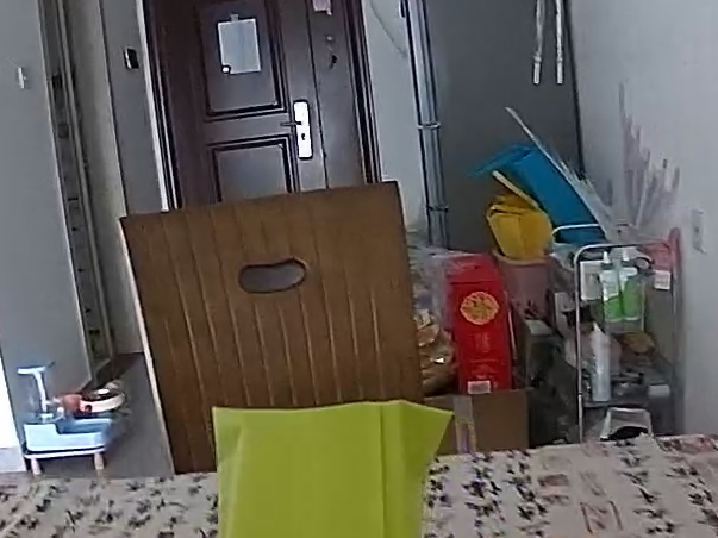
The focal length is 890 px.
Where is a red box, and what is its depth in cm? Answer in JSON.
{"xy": [474, 285], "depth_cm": 189.4}
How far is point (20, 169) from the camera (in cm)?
299.9
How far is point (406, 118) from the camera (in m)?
4.47
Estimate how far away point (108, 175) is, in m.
3.90
